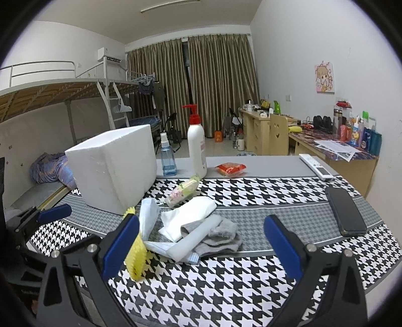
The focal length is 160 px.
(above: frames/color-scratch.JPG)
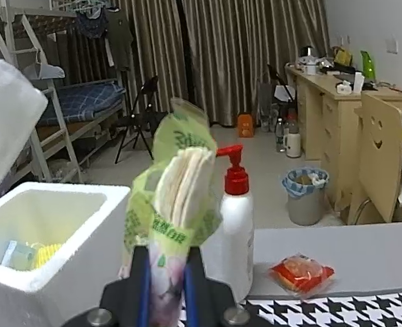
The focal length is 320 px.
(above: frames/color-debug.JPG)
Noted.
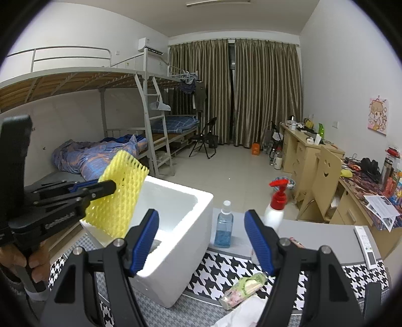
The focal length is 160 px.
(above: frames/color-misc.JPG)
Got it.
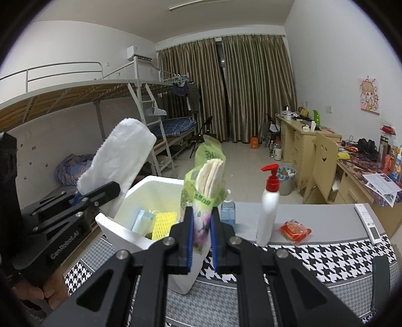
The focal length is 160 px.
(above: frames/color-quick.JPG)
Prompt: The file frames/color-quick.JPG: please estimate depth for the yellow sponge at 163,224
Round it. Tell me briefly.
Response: 13in from the camera.

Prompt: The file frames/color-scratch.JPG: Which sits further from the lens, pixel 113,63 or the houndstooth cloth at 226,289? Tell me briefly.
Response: Pixel 113,63, I'd say.

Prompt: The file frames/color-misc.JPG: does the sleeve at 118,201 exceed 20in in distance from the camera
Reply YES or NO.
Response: NO.

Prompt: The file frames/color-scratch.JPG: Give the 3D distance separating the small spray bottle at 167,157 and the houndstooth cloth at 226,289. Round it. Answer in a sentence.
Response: They're about 15in apart.

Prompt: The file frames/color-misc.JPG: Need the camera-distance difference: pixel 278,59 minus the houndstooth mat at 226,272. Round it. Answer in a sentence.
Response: Pixel 278,59 is 89in farther back.

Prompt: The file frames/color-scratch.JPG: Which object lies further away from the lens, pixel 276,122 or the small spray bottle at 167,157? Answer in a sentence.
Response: Pixel 276,122 is the more distant one.

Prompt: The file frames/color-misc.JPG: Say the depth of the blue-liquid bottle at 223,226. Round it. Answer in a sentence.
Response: The camera is 12in from the blue-liquid bottle at 223,226.

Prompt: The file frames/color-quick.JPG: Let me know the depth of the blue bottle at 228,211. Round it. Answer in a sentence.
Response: I'd say 14in.

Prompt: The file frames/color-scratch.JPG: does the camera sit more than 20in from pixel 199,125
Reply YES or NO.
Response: NO.

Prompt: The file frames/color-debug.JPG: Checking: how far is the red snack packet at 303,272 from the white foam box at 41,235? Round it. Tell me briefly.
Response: Just about 14in.

